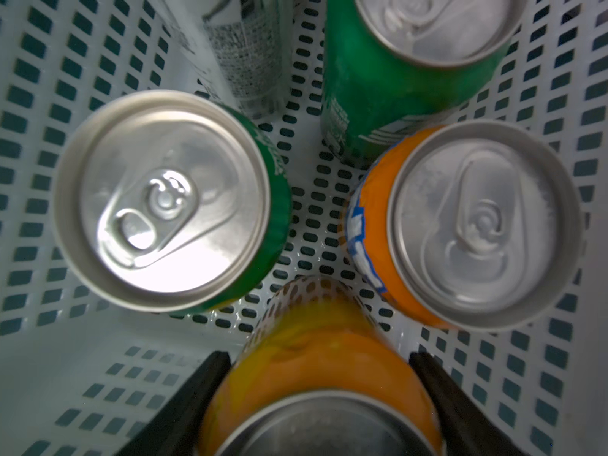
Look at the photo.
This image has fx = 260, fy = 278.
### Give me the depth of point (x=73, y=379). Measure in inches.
5.4 in

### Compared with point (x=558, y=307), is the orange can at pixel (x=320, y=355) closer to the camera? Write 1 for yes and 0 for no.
1

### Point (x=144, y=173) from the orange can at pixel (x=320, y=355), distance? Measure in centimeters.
6.3 cm

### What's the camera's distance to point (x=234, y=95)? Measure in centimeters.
13.9 cm

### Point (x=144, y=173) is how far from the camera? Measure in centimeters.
6.9 cm

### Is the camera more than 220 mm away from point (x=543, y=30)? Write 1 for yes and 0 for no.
0

